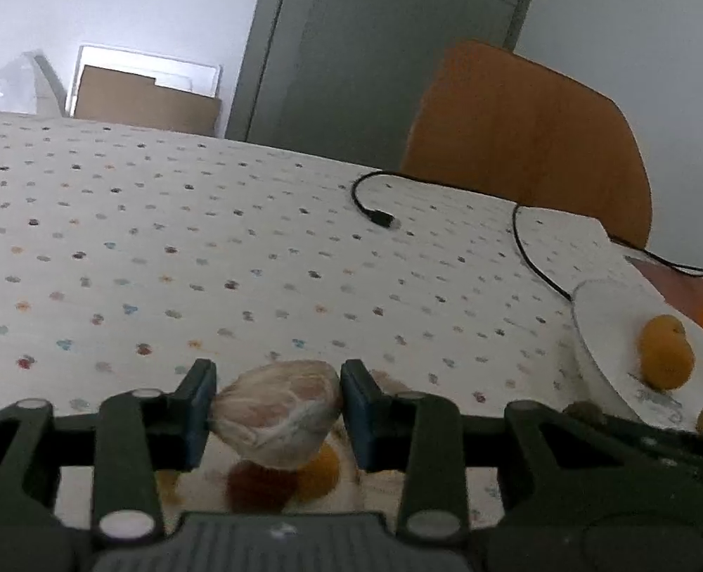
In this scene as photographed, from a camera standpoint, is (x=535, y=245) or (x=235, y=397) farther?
(x=535, y=245)

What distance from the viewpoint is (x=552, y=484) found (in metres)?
0.071

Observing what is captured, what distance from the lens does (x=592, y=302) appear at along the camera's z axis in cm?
35.3

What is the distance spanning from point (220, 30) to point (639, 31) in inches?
47.86

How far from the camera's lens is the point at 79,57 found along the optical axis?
1332 mm

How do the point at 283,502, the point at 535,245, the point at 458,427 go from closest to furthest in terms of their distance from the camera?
1. the point at 458,427
2. the point at 283,502
3. the point at 535,245

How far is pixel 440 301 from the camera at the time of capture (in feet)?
1.139

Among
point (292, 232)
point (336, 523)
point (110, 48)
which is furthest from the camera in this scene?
point (110, 48)

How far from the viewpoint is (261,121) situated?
160.5 centimetres

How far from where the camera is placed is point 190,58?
1.450 metres

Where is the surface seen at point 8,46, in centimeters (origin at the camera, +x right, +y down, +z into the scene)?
(-106.2, -75.0, 125.5)

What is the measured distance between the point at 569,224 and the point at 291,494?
0.497 meters

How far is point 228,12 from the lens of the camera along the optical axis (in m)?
1.396

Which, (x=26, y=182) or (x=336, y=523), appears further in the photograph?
(x=26, y=182)

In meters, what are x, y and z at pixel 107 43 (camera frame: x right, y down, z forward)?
(-0.736, -0.743, 1.350)

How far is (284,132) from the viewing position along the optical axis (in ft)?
5.385

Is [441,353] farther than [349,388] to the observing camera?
Yes

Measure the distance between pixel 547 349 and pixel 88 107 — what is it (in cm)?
151.2

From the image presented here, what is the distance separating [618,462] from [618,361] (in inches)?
12.31

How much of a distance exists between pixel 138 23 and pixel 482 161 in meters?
1.207

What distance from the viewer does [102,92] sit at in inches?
53.99

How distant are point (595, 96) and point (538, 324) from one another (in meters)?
0.598

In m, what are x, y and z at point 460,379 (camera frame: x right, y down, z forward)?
(0.062, 0.052, 0.286)
